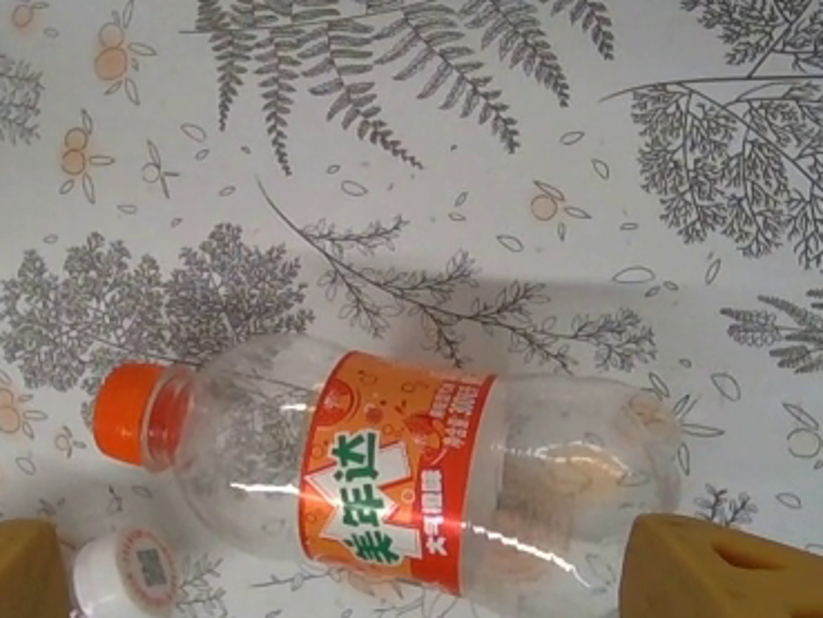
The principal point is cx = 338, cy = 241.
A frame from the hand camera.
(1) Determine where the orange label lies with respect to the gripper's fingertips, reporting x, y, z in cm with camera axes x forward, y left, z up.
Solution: (12.0, -1.3, -1.1)
